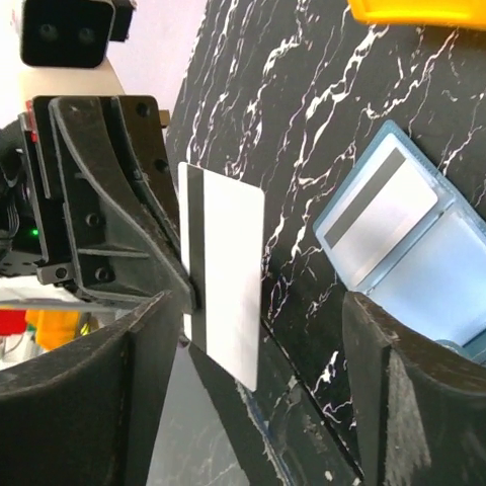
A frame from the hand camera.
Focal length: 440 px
The separation between the fingertips and the thin credit card at (x=222, y=205) measures 3.9 centimeters.
